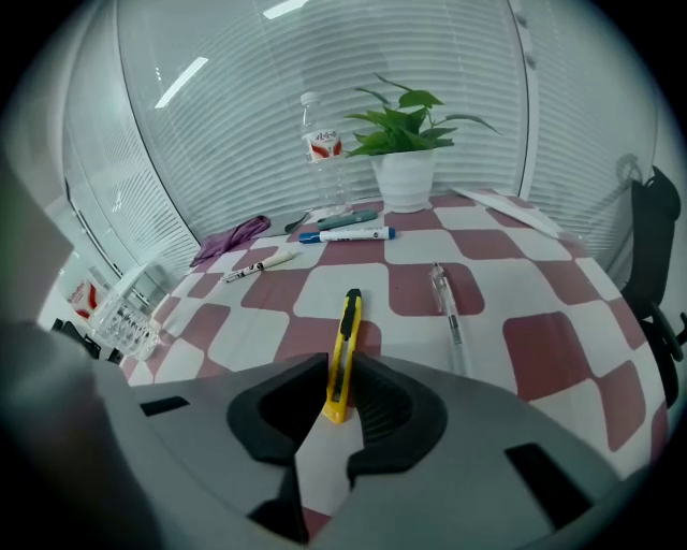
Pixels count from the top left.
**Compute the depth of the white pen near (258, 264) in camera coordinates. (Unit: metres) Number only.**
0.226

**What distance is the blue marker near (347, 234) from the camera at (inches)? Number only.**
8.8

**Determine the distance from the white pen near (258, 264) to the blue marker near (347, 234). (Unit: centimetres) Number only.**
13.9

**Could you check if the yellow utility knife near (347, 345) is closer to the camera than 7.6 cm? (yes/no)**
no

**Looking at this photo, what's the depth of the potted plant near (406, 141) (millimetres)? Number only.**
171

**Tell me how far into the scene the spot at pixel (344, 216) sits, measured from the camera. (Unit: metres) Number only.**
0.268

